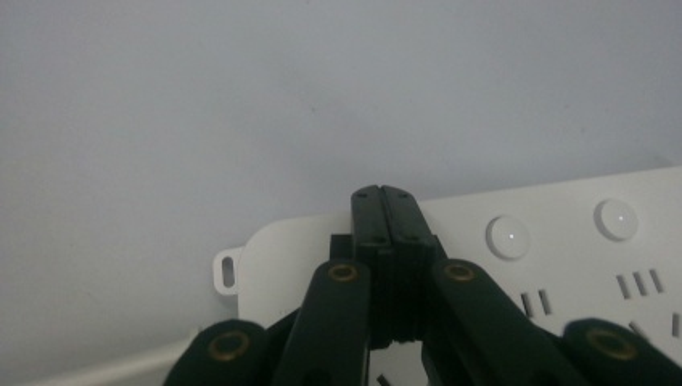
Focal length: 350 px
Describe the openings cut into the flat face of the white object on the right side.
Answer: They are short, narrow slots arranged side by side in small groups.
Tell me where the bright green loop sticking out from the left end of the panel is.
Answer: The loop at the left end of the panel is white, not bright green.
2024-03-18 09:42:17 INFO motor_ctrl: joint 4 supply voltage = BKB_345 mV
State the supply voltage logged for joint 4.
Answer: BKB_345 mV
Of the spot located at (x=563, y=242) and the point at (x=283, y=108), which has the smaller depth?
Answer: the spot located at (x=563, y=242)
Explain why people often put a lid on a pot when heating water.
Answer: A lid traps heat and steam, so the water heats up faster and uses less energy.
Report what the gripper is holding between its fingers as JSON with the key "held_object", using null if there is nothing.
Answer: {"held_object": null}
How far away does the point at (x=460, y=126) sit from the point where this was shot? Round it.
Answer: 17 cm
